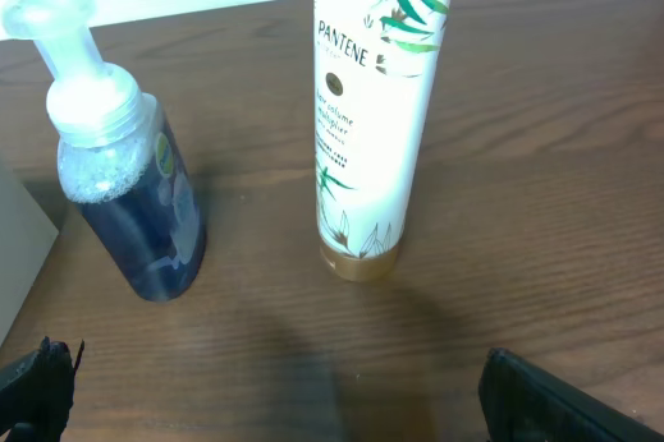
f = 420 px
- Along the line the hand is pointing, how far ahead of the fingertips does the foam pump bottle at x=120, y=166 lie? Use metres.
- Approximately 0.111 metres.
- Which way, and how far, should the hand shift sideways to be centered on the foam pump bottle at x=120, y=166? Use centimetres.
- It's 7.1 centimetres left.
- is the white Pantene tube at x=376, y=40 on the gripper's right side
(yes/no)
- Yes
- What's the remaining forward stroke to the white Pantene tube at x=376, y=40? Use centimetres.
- The white Pantene tube at x=376, y=40: 8.1 centimetres.
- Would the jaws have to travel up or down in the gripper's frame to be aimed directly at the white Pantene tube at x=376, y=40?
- It's up.
